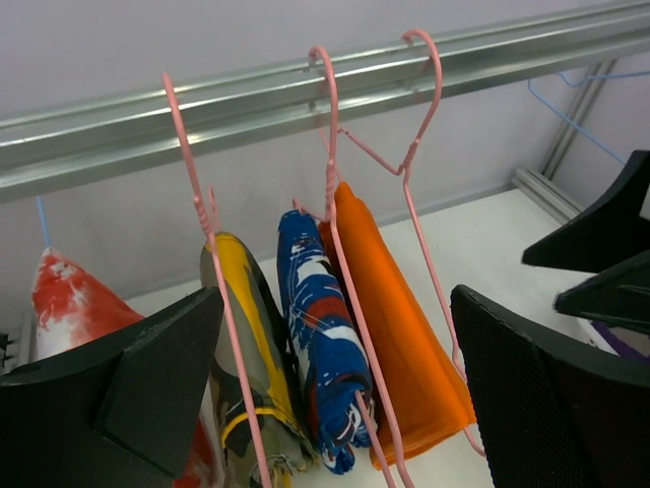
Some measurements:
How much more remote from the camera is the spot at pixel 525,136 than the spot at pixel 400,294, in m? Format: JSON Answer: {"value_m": 0.490}
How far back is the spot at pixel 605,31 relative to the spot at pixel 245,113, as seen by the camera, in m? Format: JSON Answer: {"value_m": 0.062}
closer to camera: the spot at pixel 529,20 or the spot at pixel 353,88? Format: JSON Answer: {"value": "spot at pixel 353,88"}
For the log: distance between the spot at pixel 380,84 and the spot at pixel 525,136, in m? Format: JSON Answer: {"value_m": 0.760}
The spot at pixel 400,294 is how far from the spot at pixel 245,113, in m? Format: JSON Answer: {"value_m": 0.229}
